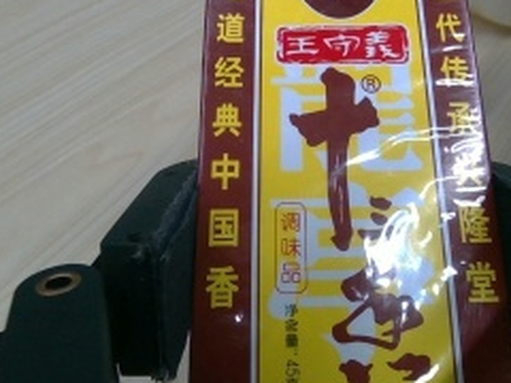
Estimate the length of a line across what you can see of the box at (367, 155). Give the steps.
Actual span ≈ 5.4 cm
Opposite edges: (201, 155), (488, 155)
Span in the image = 488 - 201 = 287 px
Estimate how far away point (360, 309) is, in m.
0.077
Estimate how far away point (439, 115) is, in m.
0.089
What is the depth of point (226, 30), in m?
0.092
